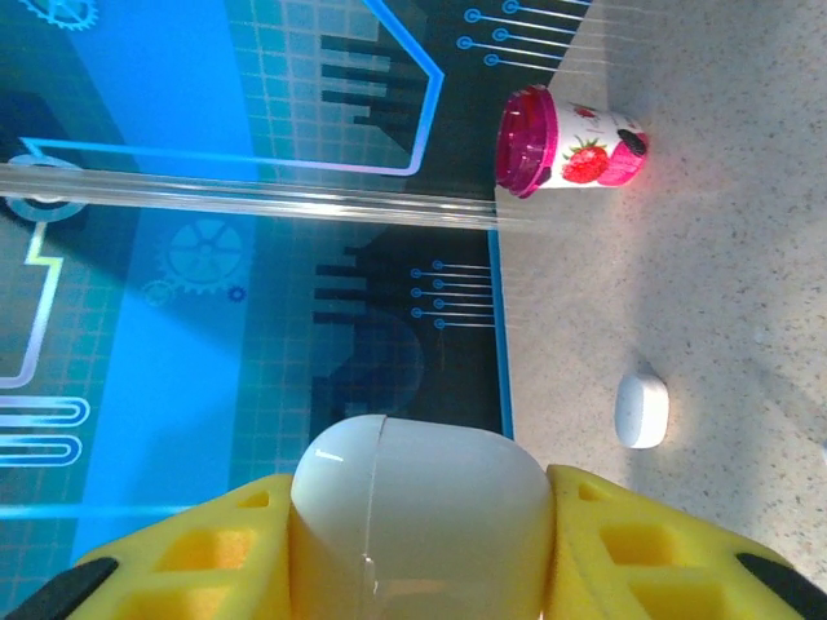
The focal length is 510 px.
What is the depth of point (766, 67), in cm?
31.3
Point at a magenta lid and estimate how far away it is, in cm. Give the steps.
Pixel: (526, 138)
Edges: (521, 197), (532, 86)
Size in the image = sqrt((532 - 521)**2 + (197 - 86)**2) = 112 px
True size ~ 9.3 cm
Distance from the camera = focal length * true size / size in the image = 510 * 9.3 / 112 = 42.3 cm
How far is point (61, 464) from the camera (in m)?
0.701
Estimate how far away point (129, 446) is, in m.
0.722
